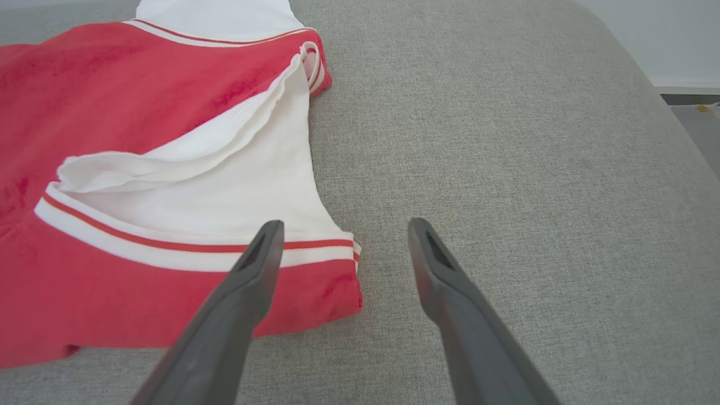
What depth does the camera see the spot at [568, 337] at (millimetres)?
About 161 millimetres.
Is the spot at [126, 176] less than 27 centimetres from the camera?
Yep
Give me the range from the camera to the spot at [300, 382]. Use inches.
That's 5.7 inches.
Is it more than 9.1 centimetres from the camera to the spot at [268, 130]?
Yep
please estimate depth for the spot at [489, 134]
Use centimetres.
I'd say 22.0 centimetres.
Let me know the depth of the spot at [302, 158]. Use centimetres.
It's 19.1 centimetres away.
